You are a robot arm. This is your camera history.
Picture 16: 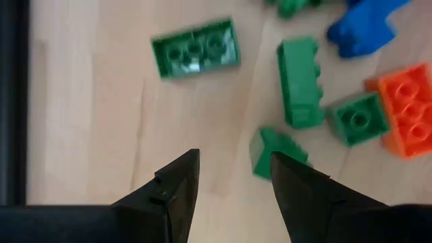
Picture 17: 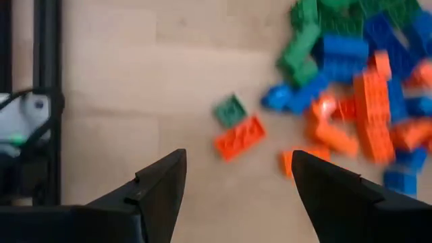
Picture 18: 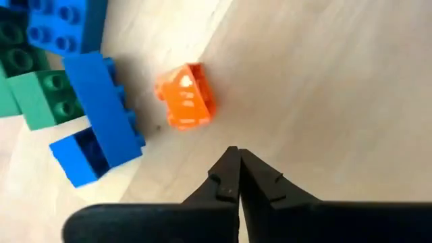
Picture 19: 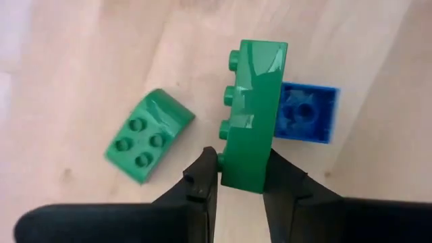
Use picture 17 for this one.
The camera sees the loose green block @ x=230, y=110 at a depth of 28 cm.
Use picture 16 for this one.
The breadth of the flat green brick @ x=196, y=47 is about 3 cm.
